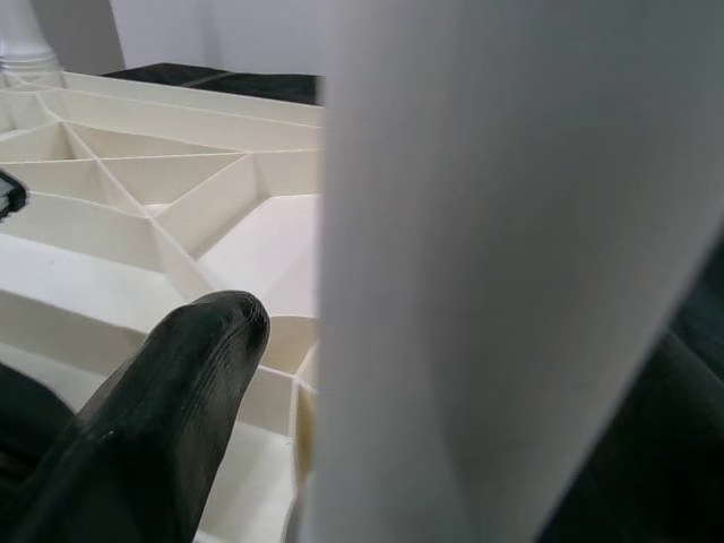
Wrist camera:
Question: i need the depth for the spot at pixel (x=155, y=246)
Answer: It's about 0.24 meters away.

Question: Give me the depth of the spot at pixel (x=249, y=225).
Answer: Around 0.28 meters.

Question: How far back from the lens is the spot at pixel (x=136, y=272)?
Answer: That's 0.24 meters.

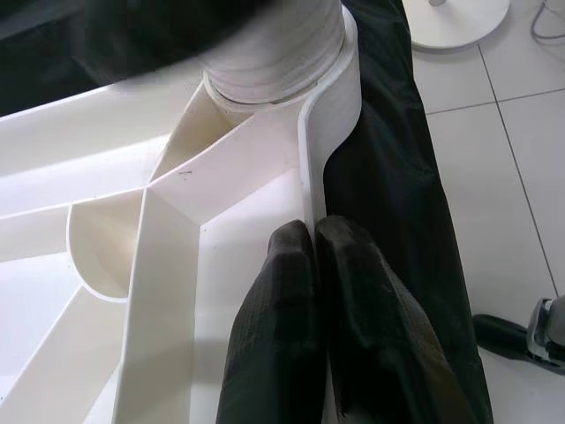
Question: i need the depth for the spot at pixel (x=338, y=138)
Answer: It's about 0.13 meters away.

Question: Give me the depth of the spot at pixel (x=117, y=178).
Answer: Around 0.18 meters.

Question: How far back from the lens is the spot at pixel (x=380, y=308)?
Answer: That's 0.06 meters.

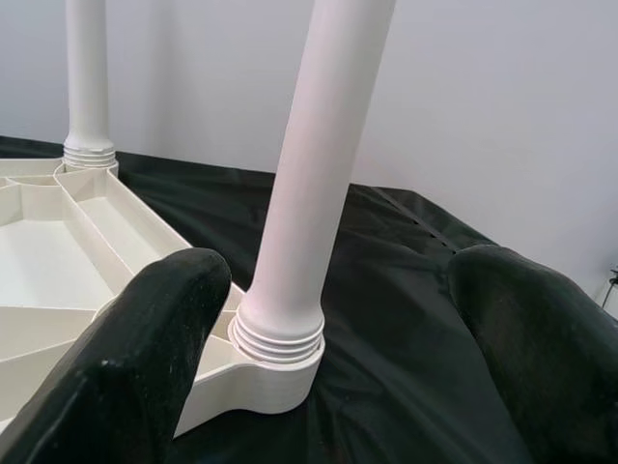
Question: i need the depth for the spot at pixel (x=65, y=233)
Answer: It's about 0.35 meters away.

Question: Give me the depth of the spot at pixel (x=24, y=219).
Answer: Around 0.35 meters.

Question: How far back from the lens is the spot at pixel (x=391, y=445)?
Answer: That's 0.21 meters.

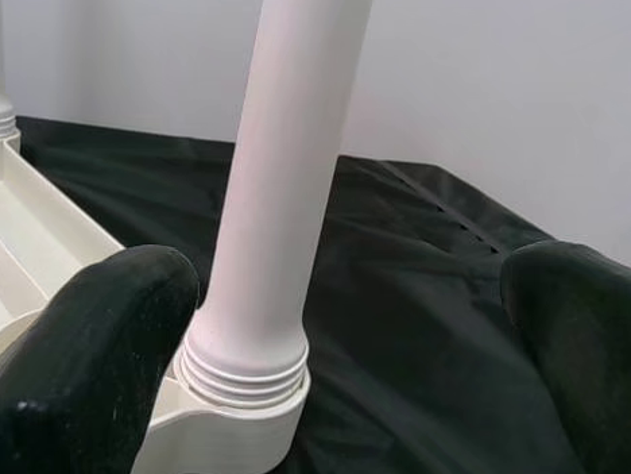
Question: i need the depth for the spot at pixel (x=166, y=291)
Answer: It's about 0.08 meters away.

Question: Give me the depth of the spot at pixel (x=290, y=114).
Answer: Around 0.18 meters.

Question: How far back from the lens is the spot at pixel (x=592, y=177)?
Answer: That's 0.84 meters.

